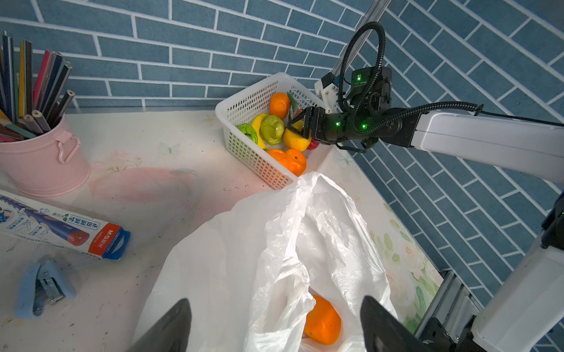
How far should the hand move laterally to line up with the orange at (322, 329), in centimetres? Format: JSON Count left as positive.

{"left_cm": -8}

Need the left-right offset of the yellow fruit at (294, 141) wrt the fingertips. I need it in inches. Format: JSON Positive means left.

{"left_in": -2}

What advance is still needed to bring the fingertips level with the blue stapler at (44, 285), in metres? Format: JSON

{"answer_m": 0.11}

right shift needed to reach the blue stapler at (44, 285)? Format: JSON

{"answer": false}

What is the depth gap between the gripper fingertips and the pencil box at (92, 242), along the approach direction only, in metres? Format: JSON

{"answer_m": 0.17}

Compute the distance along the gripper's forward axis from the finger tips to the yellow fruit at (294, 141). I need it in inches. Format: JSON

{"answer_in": 17}

